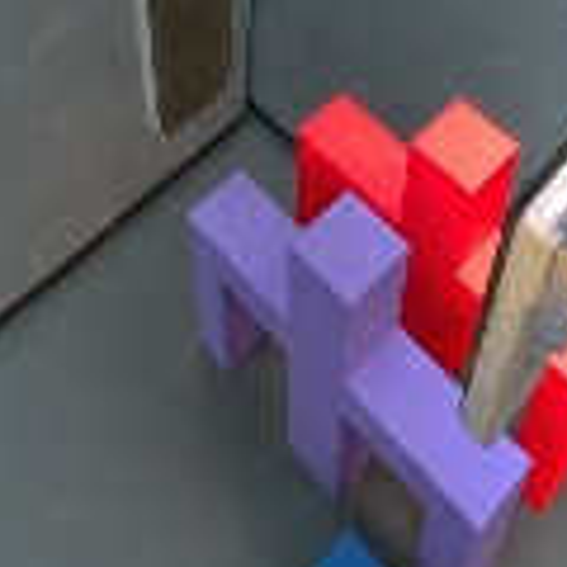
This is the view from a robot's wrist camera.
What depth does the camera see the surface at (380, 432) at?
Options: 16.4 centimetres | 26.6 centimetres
26.6 centimetres

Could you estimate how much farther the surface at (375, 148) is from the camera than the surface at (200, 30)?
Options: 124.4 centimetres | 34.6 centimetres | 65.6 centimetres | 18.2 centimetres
18.2 centimetres

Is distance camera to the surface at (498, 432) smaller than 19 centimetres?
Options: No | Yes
Yes

